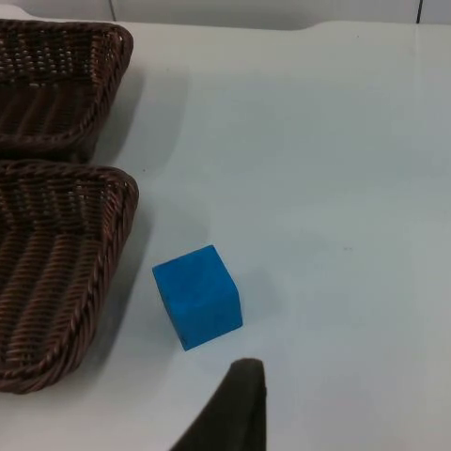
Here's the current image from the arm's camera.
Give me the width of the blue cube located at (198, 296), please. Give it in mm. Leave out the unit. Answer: 51
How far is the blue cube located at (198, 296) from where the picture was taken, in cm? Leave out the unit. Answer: 40.6
